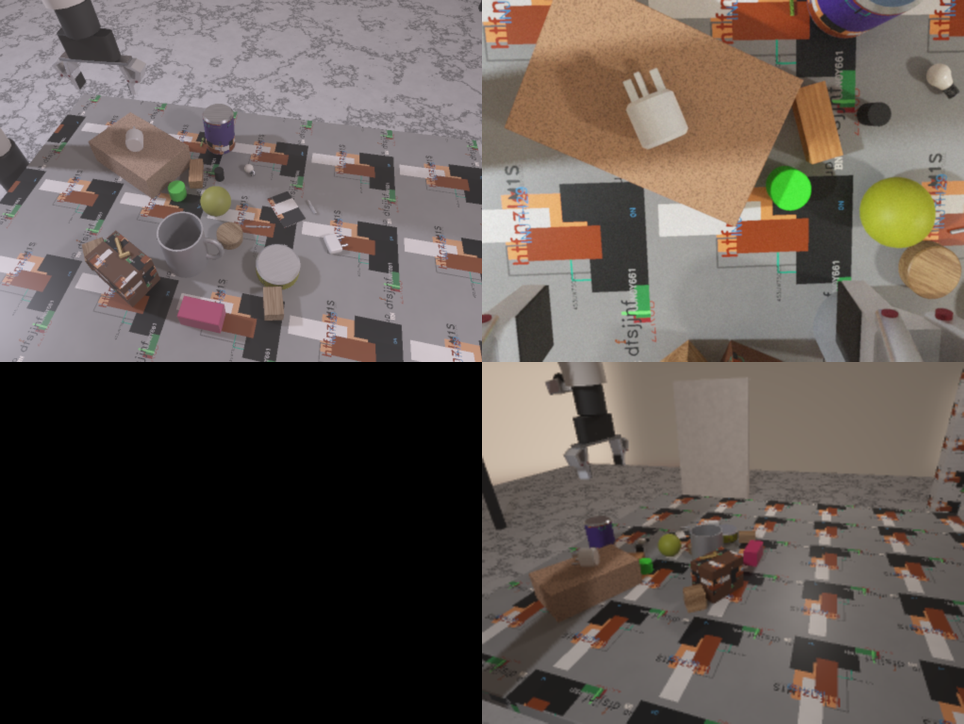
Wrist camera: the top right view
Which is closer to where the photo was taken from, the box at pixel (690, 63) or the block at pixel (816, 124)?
The box.
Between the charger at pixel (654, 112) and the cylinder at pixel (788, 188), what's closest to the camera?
The charger.
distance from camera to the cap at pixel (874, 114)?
40.4 cm.
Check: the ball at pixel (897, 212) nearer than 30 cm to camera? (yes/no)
No.
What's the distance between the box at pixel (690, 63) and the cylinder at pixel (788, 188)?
14.4 cm.
